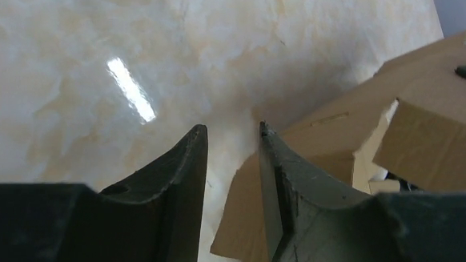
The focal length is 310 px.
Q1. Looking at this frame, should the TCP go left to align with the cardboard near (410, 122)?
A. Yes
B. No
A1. B

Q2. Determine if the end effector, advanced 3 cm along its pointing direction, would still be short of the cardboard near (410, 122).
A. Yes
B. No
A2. B

